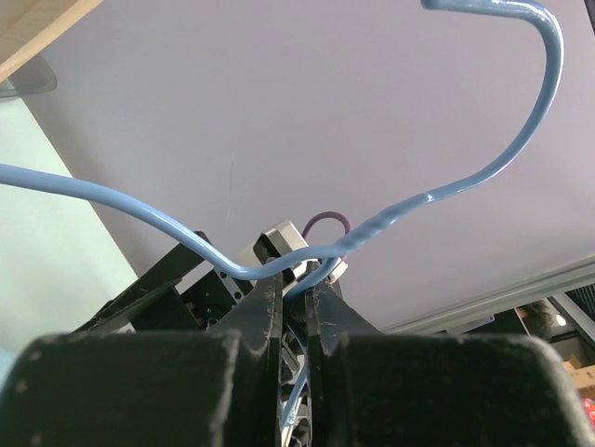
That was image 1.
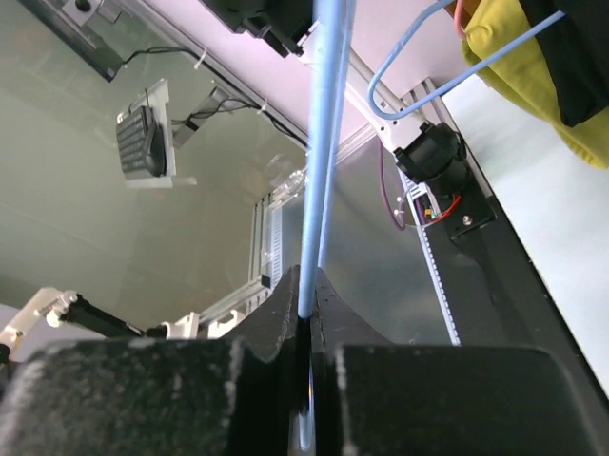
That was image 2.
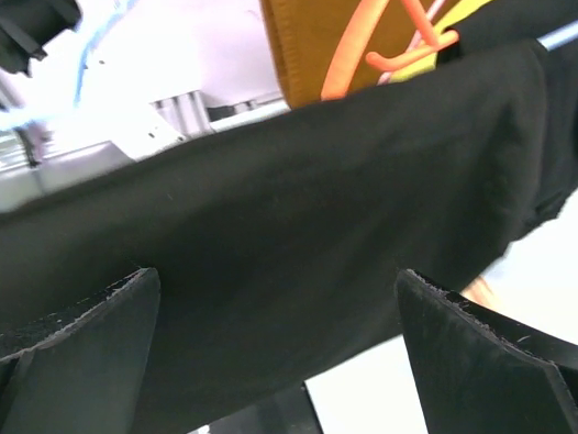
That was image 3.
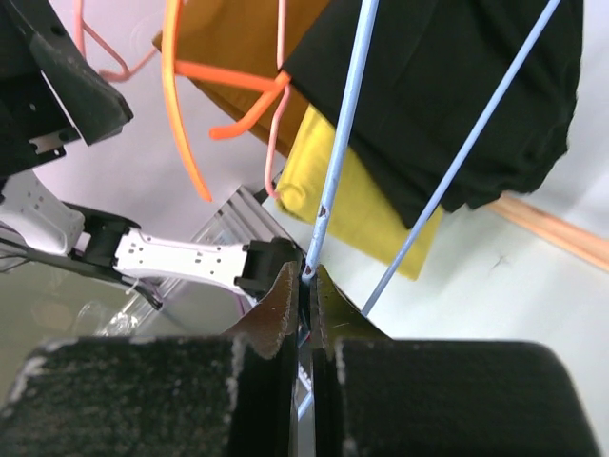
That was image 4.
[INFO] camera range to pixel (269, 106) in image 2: 32.5 inches
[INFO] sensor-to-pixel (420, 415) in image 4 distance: 1.2 inches
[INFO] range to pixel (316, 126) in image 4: 11.0 inches
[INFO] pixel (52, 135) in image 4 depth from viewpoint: 9.9 inches
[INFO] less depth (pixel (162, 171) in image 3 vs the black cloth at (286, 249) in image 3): pixel (162, 171) in image 3
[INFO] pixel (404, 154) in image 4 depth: 11.4 inches
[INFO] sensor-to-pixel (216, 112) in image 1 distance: 26.6 inches
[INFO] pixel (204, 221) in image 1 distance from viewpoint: 29.9 inches
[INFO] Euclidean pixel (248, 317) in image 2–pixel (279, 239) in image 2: 33.2 inches
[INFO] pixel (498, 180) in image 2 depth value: 22.3 inches
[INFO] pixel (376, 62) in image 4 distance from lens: 9.5 inches
